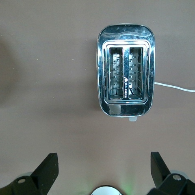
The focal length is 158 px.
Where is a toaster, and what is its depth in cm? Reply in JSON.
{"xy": [125, 69], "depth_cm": 41.4}
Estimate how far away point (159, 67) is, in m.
0.585
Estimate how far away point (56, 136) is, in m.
0.651
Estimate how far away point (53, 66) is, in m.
0.588
